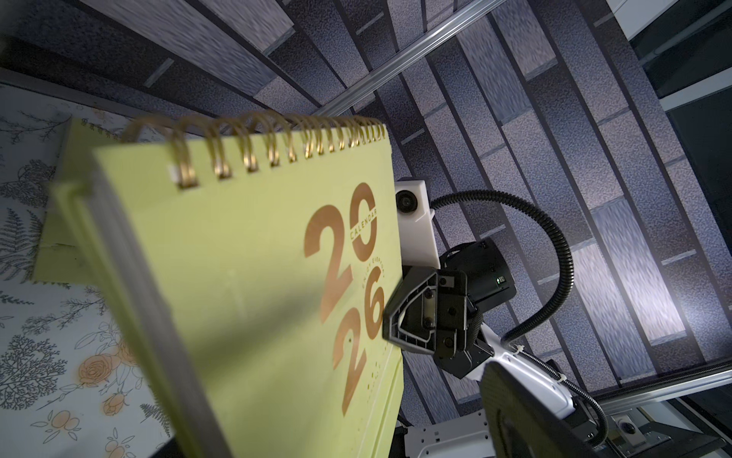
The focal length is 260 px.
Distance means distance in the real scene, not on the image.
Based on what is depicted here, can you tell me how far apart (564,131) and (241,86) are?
78.3 cm

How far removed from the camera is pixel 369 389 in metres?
0.14

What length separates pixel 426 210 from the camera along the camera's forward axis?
8.78 inches

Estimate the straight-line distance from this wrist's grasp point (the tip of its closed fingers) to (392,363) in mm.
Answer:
104

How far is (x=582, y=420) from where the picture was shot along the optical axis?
36.3 cm

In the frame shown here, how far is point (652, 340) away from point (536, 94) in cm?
65.6

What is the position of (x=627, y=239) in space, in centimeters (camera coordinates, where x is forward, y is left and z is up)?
(64.1, -64.6, -2.8)

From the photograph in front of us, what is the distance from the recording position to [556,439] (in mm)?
61

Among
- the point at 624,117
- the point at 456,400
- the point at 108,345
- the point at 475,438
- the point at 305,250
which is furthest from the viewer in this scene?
the point at 456,400

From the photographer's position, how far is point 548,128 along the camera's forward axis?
0.66 meters

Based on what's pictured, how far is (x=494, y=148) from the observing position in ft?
2.30

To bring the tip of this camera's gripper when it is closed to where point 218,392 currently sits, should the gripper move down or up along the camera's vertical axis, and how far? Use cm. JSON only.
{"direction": "up", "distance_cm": 2.0}

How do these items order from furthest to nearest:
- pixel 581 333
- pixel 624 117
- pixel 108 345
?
1. pixel 581 333
2. pixel 624 117
3. pixel 108 345

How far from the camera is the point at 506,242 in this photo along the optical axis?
2.340 ft

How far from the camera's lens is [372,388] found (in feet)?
0.48

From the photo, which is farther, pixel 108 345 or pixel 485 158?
pixel 485 158

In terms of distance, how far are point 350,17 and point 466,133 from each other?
0.39 meters

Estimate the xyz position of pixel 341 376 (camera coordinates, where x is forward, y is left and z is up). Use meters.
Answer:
(0.105, 0.012, -0.057)

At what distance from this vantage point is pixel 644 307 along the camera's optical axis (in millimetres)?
647

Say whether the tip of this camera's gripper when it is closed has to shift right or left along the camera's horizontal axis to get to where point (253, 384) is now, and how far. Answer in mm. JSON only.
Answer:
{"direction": "left", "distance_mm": 27}

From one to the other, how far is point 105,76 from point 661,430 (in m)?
1.33

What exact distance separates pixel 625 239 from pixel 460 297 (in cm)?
70.3

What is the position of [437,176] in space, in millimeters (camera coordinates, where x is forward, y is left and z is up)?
(744, -196, 137)

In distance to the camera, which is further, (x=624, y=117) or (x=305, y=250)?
(x=624, y=117)

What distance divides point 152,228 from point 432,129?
0.78m

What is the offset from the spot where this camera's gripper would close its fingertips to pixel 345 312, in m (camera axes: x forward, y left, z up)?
(0.015, 0.010, 0.016)

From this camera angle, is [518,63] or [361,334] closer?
[361,334]
